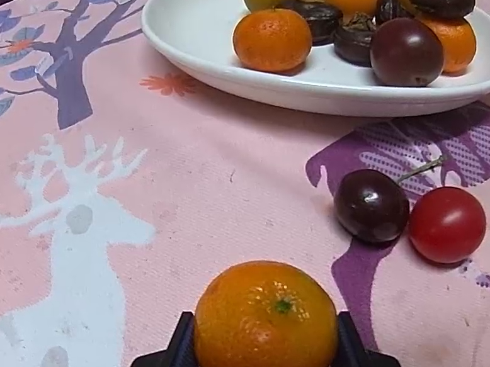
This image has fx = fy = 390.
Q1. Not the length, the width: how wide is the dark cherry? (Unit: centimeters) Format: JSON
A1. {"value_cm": 2.9}

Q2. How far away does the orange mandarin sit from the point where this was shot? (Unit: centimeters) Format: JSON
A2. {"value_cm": 9.7}

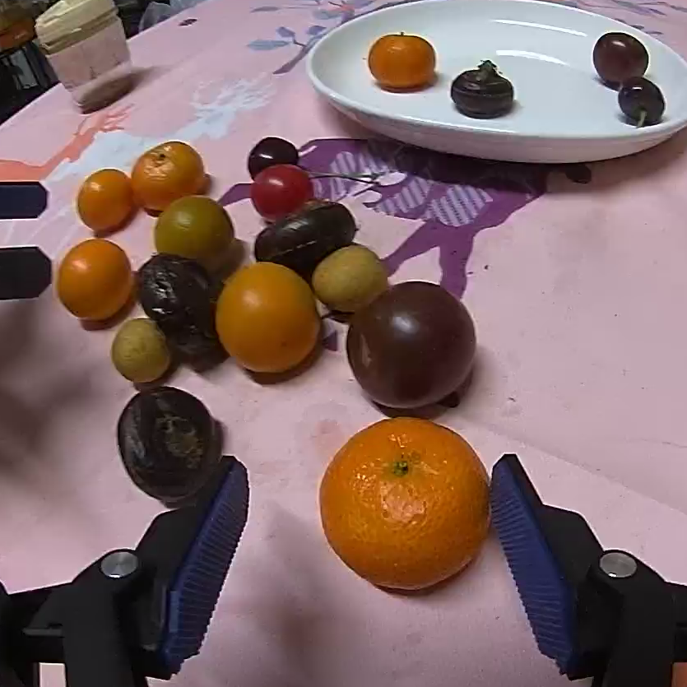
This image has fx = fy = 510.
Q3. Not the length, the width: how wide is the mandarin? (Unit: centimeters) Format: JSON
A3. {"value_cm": 4.2}

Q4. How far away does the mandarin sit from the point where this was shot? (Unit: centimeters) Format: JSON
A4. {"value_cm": 11.1}

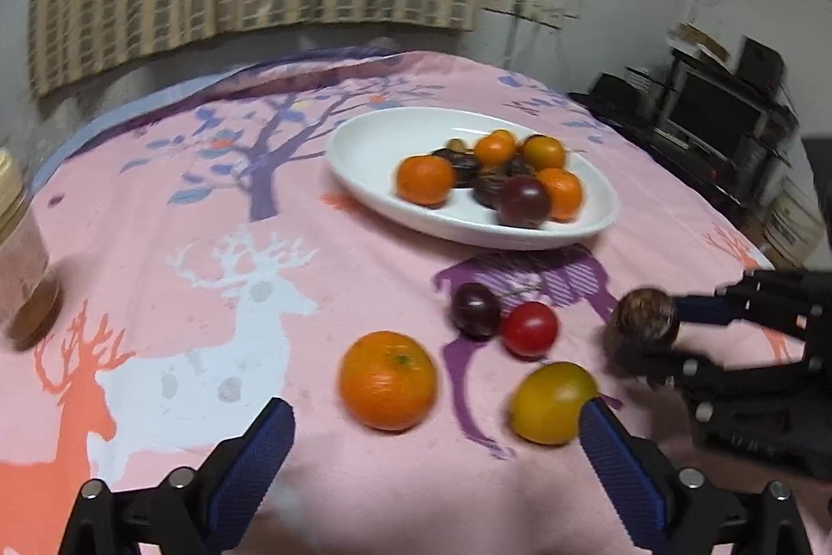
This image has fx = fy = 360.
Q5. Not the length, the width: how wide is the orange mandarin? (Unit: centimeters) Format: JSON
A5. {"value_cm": 4.1}

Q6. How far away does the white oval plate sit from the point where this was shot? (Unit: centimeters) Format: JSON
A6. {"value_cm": 30.7}

